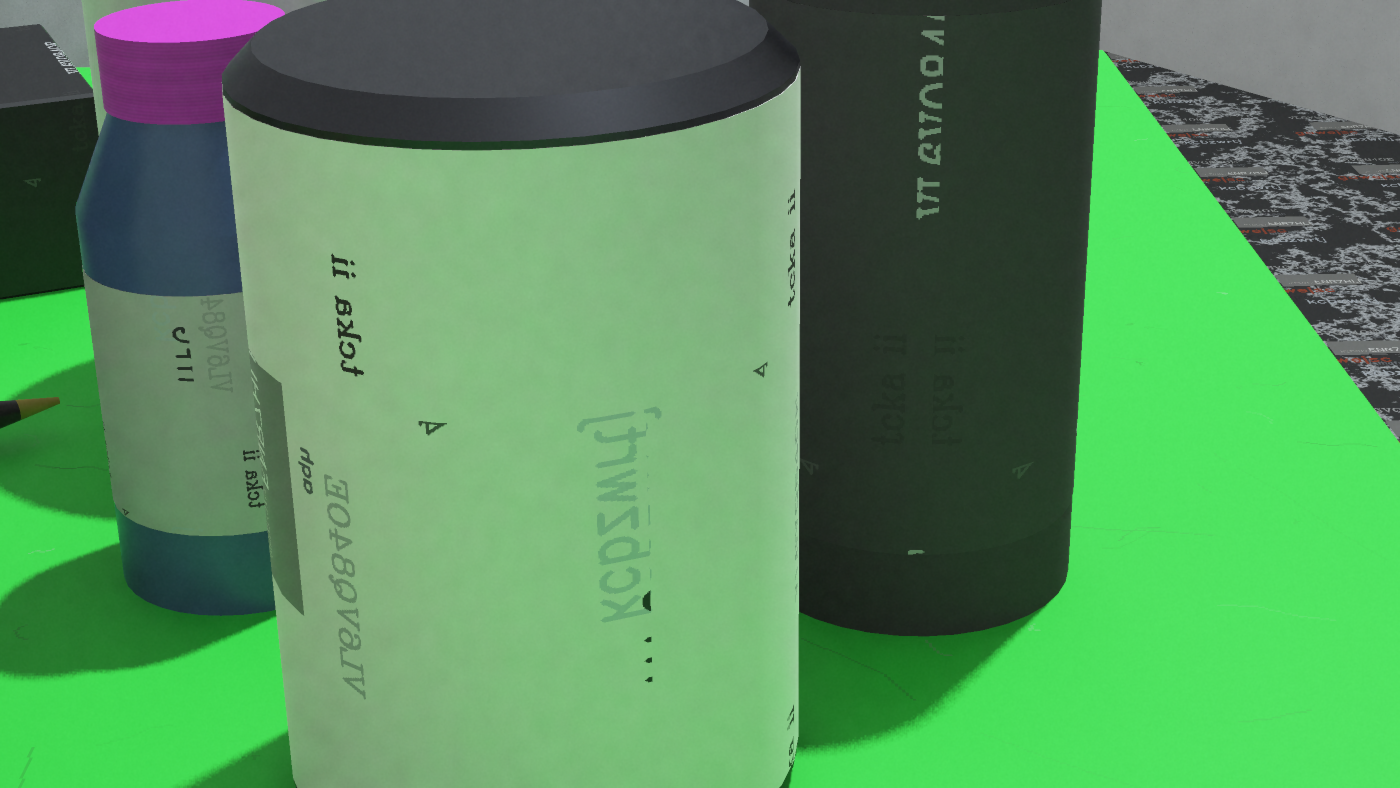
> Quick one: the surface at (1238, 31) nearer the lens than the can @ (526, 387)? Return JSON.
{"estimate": false}
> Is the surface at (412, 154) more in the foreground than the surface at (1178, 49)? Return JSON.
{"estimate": true}
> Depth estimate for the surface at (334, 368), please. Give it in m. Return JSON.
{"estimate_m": 0.263}
